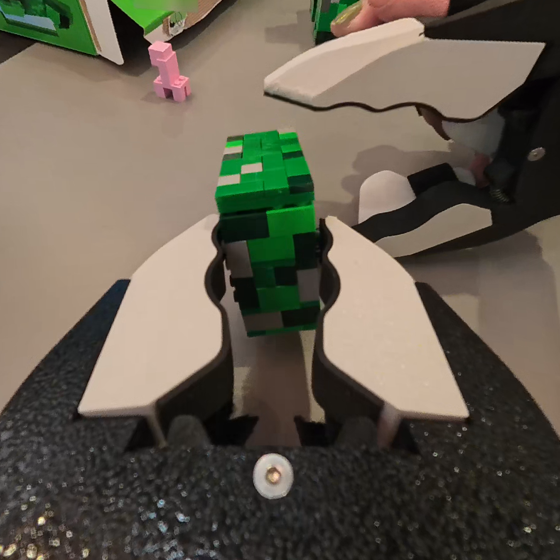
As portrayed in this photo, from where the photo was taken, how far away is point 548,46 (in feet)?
0.341

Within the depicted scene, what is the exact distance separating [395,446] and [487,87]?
12.1 cm

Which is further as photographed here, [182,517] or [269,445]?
[269,445]

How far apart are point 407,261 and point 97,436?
17.7 centimetres

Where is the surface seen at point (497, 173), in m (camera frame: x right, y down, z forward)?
(0.097, -0.049, 0.147)

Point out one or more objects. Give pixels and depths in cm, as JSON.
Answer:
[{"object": "grey desk", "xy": [43, 190], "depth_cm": 20.6}, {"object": "green block assembly", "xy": [266, 233], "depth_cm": 11.3}]

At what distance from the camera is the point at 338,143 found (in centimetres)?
24.5

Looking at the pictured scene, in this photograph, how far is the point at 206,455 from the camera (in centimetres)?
5.5

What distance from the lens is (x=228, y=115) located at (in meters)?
0.254

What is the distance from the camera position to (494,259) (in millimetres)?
202

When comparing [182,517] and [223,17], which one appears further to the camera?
[223,17]

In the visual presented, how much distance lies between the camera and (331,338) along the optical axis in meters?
0.079

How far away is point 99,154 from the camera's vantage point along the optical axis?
0.225 meters

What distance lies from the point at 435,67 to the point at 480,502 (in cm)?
12.0

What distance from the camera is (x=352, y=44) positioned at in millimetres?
105

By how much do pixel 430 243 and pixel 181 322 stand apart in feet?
0.464

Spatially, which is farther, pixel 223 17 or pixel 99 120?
pixel 223 17

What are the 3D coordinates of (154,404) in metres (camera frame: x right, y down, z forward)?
(-0.024, 0.022, 0.065)
